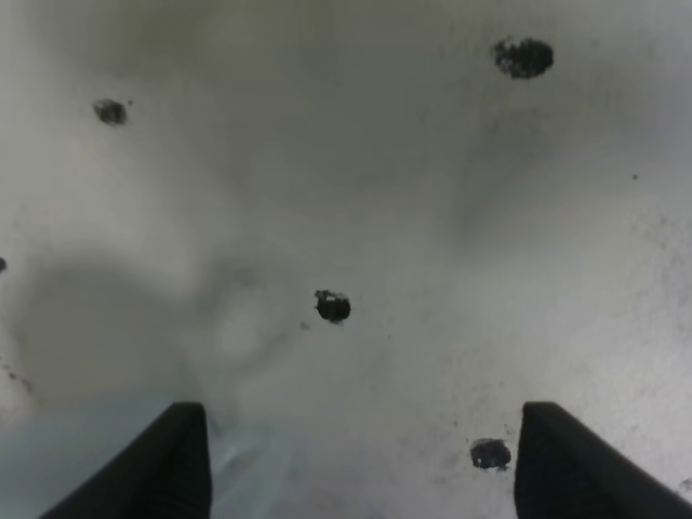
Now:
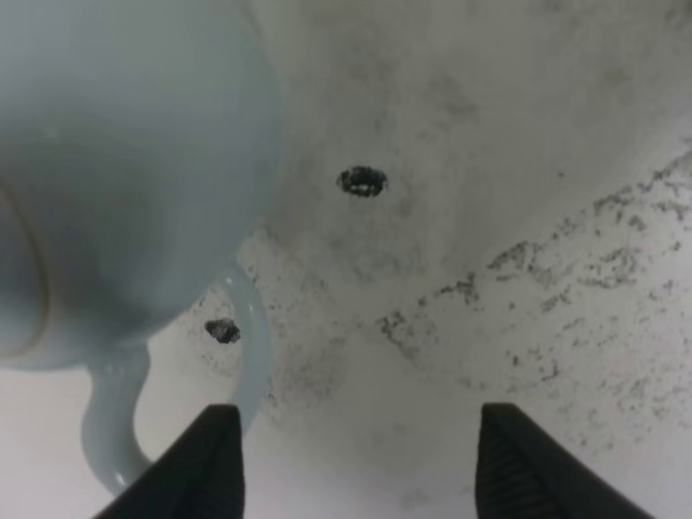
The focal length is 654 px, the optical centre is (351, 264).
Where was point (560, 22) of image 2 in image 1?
[445, 491]
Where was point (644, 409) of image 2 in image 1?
out of view
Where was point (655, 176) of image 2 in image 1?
out of view
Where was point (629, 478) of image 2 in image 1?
out of view
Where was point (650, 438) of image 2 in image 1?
out of view
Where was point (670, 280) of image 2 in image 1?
out of view
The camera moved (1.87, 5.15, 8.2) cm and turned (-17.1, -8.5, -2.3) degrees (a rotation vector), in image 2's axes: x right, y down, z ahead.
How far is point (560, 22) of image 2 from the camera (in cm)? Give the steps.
In image 1: (445, 491)
Lens distortion: small
With the camera's turn undone = (445, 491) rotated by (17.1, 8.5, 2.3) degrees = (534, 296)
Disparity in y = 296 - 22 = 274 px
Pixels from centre = 296 - 264 = 32 px
Depth = (focal length * move down - pixels from centre * move ahead) / disparity = (654 * 5.15 - 32 * 8.2) / 274 = (3368.1 - 262.4) / 274 = 3105.7 / 274 = 11.3 cm
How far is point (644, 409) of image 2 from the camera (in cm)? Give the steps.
In image 1: out of view, so can't triangulate
Depth by eye ≈ 15.2 cm
